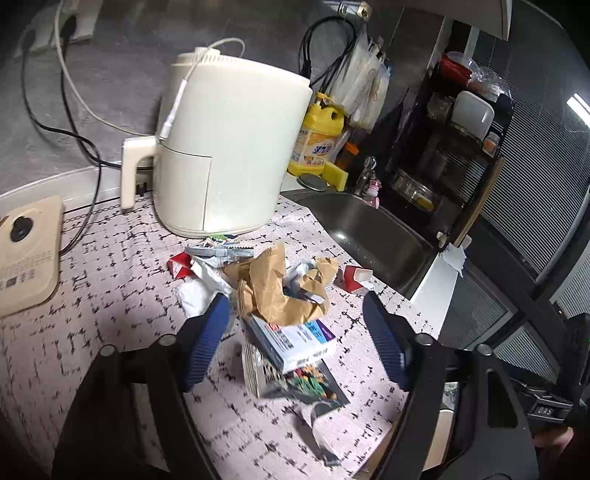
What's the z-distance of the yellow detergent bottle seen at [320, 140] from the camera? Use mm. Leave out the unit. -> 589
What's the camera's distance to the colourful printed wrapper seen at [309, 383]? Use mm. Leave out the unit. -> 185
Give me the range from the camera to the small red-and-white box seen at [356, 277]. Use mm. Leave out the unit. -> 310
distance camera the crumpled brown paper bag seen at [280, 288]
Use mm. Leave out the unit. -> 227
